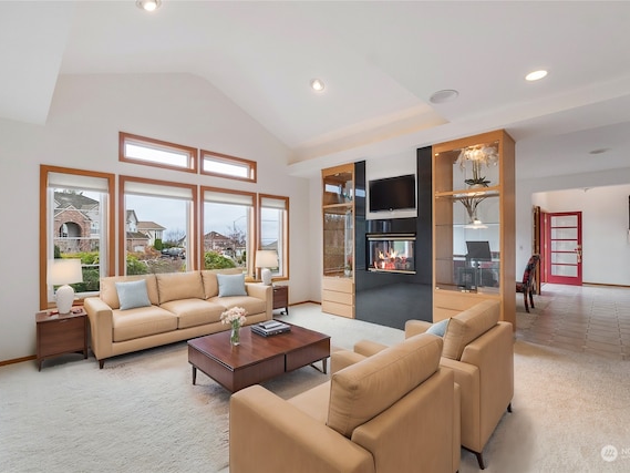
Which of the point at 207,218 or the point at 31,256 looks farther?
the point at 207,218

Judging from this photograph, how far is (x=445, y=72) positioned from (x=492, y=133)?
4.34 ft

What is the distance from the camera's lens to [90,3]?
2.93 metres

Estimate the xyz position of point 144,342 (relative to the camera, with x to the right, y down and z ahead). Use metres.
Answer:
(-1.91, 1.19, 3.59)

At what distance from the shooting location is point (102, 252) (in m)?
4.26

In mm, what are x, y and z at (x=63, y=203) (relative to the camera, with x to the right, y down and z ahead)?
(-3123, -416, 4037)

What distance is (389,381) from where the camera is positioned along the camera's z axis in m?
1.23

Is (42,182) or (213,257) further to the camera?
(213,257)

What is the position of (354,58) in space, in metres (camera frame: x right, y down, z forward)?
(0.50, -2.20, 3.81)

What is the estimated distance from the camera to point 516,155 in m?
5.14

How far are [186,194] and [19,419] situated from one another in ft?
10.5

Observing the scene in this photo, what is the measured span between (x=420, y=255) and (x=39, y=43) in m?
4.36

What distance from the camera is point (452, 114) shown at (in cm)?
362

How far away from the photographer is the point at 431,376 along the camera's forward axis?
1.49 metres

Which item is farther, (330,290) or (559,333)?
(330,290)

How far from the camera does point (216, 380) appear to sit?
263cm

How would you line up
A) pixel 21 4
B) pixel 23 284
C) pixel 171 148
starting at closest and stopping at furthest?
pixel 21 4, pixel 23 284, pixel 171 148

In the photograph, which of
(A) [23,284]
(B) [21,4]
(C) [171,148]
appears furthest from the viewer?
(C) [171,148]

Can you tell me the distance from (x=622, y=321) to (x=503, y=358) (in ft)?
14.2

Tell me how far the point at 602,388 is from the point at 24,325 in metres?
5.84

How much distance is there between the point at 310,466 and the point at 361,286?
410 cm

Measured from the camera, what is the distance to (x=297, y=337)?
3129mm

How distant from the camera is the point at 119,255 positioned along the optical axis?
432 cm
